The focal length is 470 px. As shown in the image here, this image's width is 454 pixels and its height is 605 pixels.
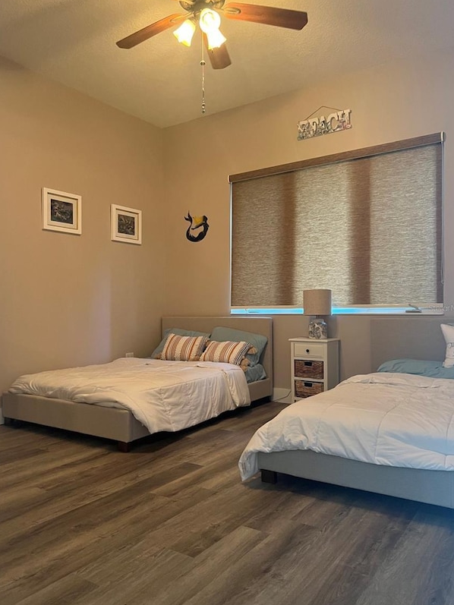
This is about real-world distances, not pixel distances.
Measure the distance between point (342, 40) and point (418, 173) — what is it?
1.27m

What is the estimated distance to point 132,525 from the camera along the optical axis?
2.10 m

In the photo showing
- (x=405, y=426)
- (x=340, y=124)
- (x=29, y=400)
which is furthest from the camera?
(x=340, y=124)

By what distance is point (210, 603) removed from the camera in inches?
60.0

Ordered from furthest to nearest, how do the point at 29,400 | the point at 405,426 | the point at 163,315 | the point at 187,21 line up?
the point at 163,315
the point at 29,400
the point at 187,21
the point at 405,426

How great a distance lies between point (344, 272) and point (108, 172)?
2.69 m

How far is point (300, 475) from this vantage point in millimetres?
2442

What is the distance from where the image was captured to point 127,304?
5223 millimetres

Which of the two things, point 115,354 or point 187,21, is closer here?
point 187,21

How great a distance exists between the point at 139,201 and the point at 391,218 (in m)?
2.79

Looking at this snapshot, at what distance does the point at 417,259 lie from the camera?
161 inches

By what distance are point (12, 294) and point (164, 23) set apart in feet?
8.26

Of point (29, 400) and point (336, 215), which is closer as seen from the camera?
point (29, 400)

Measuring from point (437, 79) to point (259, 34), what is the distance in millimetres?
1579

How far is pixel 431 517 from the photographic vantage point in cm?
215

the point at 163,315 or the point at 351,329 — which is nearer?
the point at 351,329

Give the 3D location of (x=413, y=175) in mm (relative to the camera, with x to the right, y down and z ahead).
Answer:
(1628, -1108, 4129)

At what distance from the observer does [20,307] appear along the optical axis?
13.6 ft

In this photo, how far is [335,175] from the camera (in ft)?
15.0

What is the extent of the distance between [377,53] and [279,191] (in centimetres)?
150

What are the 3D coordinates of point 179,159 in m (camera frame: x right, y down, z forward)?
(-0.57, -1.73, 5.67)

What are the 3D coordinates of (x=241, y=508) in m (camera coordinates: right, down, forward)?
(0.07, 1.00, 2.26)

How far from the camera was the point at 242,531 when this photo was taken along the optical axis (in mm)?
2019
